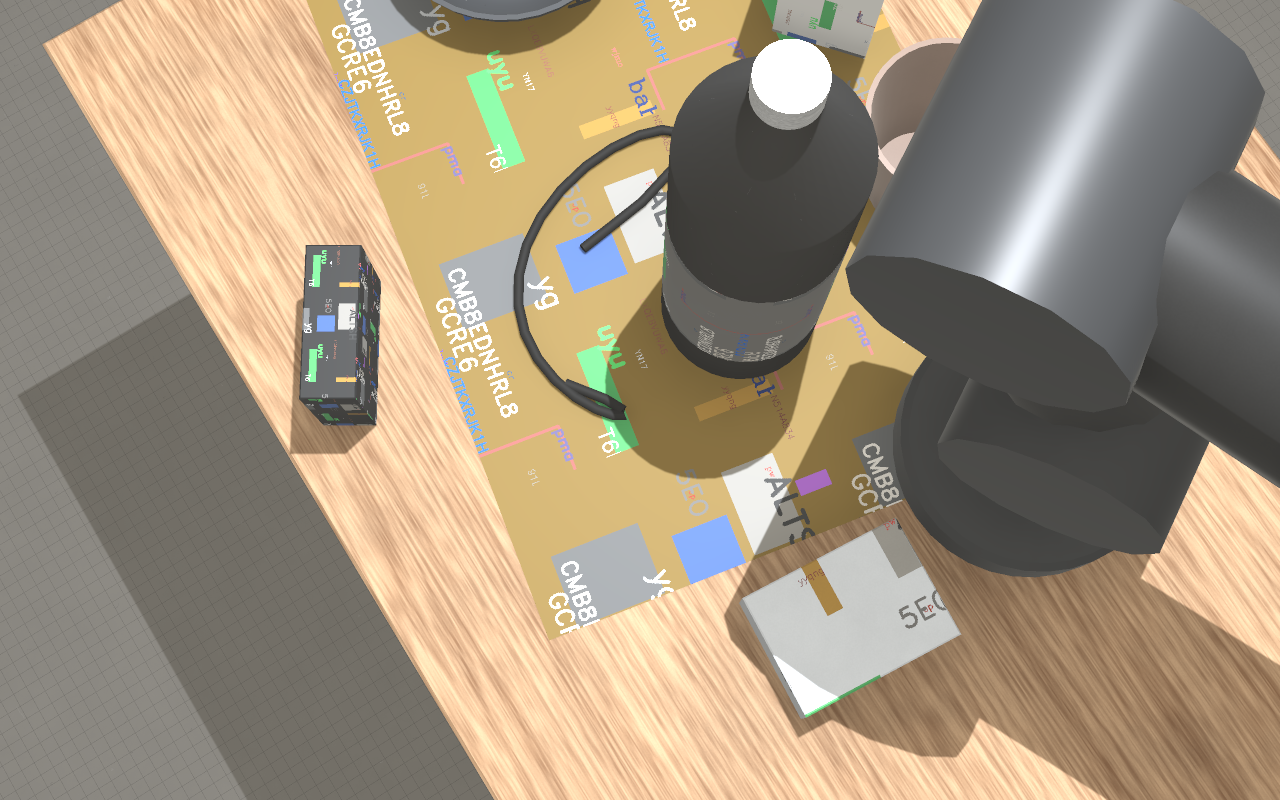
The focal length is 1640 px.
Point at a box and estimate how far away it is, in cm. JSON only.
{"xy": [340, 335], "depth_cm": 83.9}
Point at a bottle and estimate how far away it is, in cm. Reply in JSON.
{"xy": [761, 207], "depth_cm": 66.0}
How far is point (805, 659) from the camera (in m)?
0.844
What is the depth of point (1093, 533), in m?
0.751
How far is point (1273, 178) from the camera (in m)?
0.932
